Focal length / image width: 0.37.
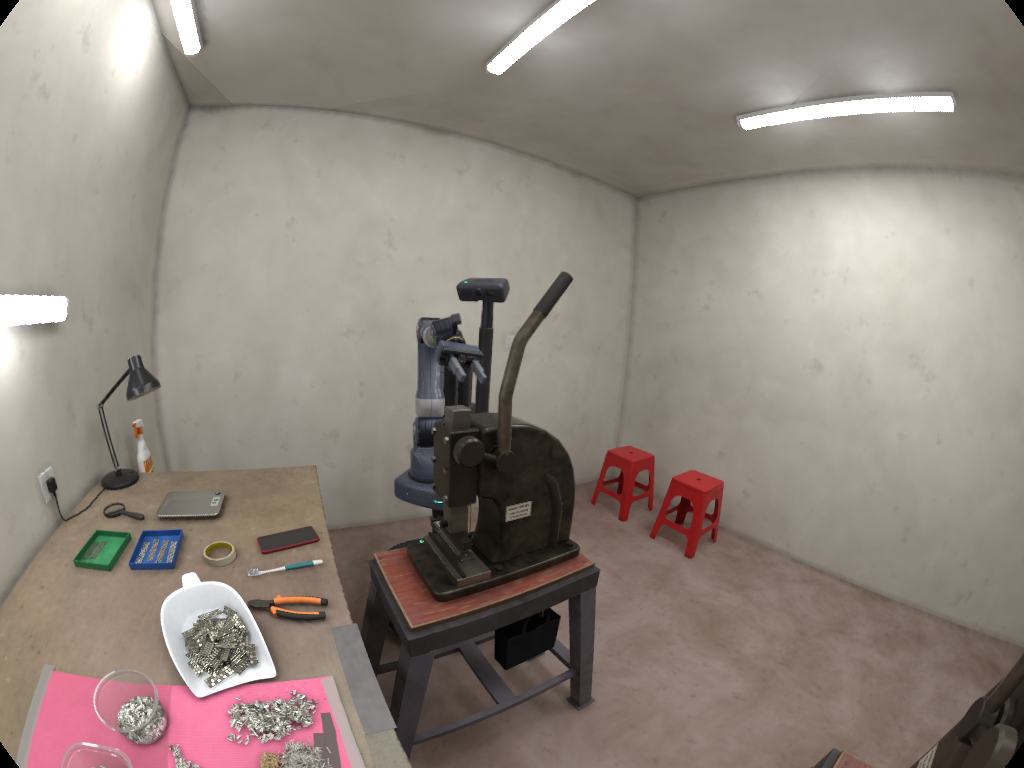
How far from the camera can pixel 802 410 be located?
6.144ft

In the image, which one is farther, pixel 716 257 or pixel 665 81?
pixel 716 257

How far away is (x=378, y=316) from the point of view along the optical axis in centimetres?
203.8

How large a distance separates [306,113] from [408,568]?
7.607ft

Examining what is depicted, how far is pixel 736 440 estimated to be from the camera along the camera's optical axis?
7.526 feet

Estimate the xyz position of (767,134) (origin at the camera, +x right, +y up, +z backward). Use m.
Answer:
(1.422, 1.389, -1.426)

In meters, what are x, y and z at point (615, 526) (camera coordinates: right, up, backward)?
(0.719, -0.990, -2.424)

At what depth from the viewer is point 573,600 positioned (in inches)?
35.61

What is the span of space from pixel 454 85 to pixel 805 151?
2025mm

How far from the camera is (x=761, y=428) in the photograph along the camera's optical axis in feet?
6.983

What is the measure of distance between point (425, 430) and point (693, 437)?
7.097 feet

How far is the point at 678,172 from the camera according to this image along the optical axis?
7.395 feet

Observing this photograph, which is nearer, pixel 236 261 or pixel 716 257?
pixel 236 261

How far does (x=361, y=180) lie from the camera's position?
1817 mm

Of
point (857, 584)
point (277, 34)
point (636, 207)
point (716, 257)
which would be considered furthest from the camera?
point (636, 207)

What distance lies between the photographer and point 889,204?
1209 mm

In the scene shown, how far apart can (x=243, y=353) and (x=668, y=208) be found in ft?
10.393

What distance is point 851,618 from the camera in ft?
3.783

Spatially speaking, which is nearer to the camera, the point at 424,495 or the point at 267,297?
the point at 424,495

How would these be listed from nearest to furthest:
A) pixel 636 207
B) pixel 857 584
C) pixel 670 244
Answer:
pixel 857 584, pixel 670 244, pixel 636 207

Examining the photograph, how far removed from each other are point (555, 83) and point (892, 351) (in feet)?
7.626

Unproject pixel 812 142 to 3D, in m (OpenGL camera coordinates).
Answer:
(1.683, 1.352, -1.315)

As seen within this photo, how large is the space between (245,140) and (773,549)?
4.138 meters
